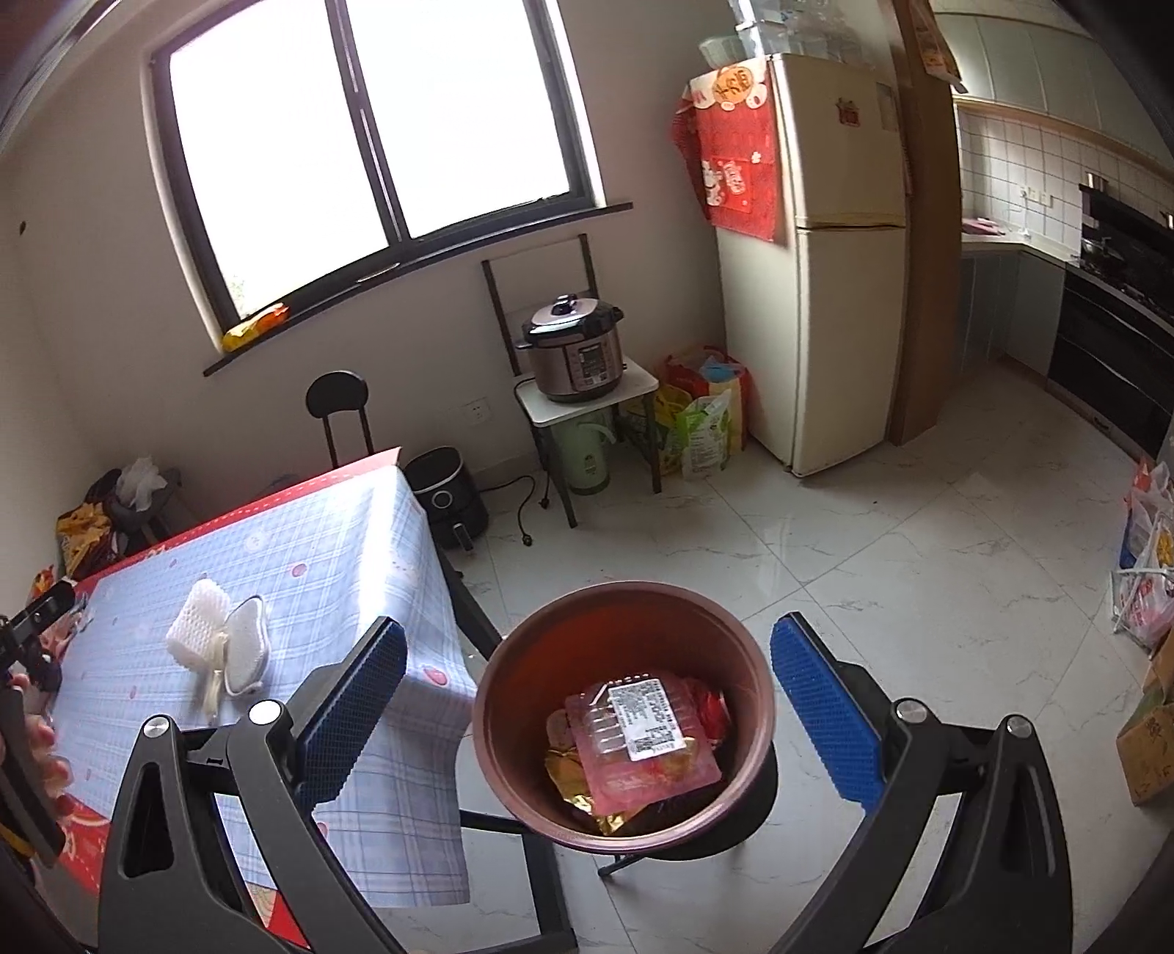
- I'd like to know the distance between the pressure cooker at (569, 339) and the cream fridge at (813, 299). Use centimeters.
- It's about 68.5 centimeters.
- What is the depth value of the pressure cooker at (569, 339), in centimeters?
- It's about 114.8 centimeters away.
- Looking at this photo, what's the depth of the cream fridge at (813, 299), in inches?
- Looks like 41.1 inches.
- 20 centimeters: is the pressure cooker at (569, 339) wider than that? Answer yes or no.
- Yes.
